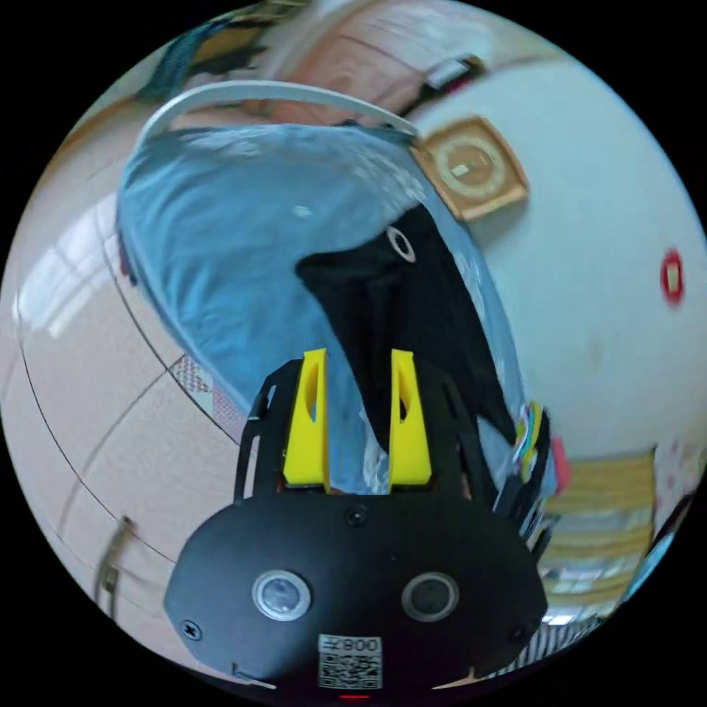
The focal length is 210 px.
Input: At what distance from the camera does pixel x=311, y=309 appear? Tell me briefly.
Output: Along the camera's viewing axis, pixel x=311, y=309 is 275 mm out.
Input: What's the distance to pixel x=317, y=205 from the camera position? Use a full sentence.
Output: From the look of it, pixel x=317, y=205 is 299 mm from the camera.
Input: What distance separates pixel x=448, y=222 from the camera? Tell me briefly.
Output: The distance from the camera to pixel x=448, y=222 is 649 mm.
Input: Which is farther away in this picture, pixel x=359, y=174 or pixel x=537, y=297? Use a full sentence.
Output: Checking pixel x=359, y=174 against pixel x=537, y=297, the farther from the camera turns out to be pixel x=537, y=297.
Input: Now determine: pixel x=532, y=296 or pixel x=218, y=319, which is farther from the camera? Use a full sentence.
Output: Of pixel x=532, y=296 and pixel x=218, y=319, the one with the larger depth is pixel x=532, y=296.
Input: Can you estimate how far pixel x=448, y=222 is from pixel x=218, y=319? Use a full sentence.
Output: The vector from pixel x=218, y=319 to pixel x=448, y=222 has a length of 830 mm.
